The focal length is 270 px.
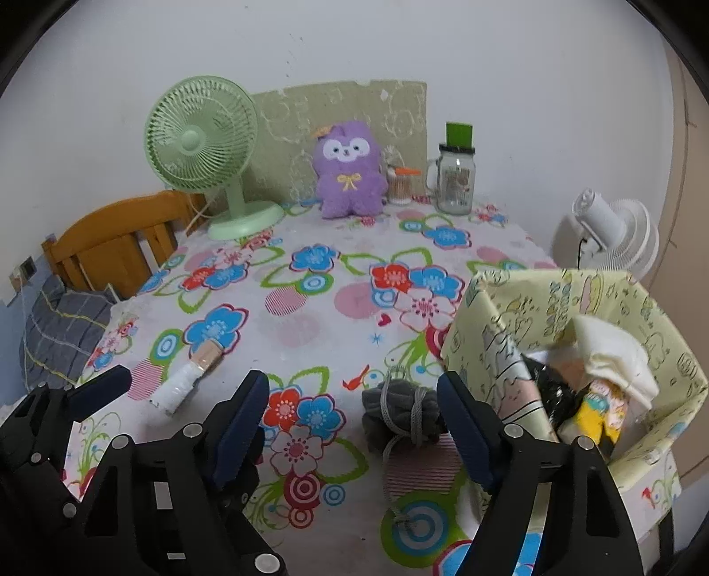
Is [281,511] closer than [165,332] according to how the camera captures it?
Yes

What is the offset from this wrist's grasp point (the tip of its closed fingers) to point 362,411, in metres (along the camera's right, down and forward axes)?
(0.007, 0.048, 0.075)

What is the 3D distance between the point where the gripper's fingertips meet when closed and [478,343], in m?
0.08

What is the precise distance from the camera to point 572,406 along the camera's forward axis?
5.44 inches

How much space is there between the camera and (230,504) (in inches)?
2.62

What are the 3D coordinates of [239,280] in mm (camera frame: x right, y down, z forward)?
(-162, -34, 366)

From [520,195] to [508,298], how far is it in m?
0.61

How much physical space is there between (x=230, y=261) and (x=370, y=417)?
35.5cm

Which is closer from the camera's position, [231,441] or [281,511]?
[231,441]

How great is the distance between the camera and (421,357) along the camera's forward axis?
0.791 ft

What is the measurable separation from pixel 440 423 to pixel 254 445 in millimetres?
119

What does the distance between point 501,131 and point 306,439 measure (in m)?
0.72

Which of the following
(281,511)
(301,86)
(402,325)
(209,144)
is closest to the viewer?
(281,511)

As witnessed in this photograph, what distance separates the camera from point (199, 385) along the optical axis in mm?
227

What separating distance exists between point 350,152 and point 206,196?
39.5cm

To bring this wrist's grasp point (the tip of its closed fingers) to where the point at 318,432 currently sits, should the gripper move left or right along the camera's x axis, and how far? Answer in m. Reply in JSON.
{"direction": "left", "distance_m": 0.027}

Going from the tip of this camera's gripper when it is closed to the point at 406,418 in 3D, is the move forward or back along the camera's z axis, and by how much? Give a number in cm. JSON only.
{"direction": "forward", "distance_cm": 3.4}

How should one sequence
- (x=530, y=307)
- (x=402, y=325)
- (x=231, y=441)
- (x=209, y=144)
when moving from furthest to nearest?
(x=209, y=144) > (x=402, y=325) > (x=530, y=307) > (x=231, y=441)

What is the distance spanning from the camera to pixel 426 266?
1.177 ft

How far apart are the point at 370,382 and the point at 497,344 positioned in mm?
125

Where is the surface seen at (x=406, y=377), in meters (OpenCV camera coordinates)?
(0.046, 0.064, 0.226)

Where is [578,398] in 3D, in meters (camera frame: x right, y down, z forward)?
(0.164, 0.069, 0.138)

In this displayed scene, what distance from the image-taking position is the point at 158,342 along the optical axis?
27.6 cm

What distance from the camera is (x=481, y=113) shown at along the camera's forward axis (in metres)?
0.47

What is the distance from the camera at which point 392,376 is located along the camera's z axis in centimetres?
22.8

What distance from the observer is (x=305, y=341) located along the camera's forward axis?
0.27 meters
